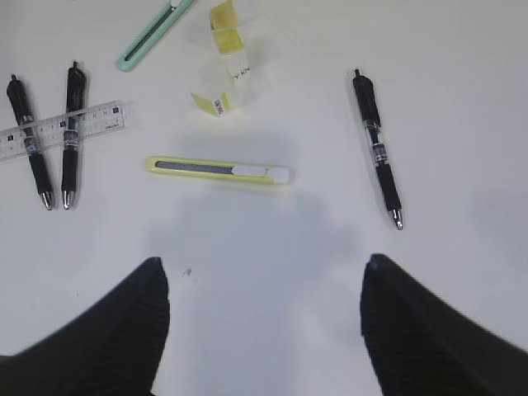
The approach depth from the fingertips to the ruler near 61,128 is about 263 millimeters.
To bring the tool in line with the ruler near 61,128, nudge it left.
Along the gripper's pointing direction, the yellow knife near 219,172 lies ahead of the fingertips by 221 millimeters.
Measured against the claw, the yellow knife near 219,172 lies left.
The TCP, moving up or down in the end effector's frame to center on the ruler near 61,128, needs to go 35 millimeters down.
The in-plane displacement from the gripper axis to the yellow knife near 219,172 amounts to 33 millimeters to the left and 62 millimeters down.
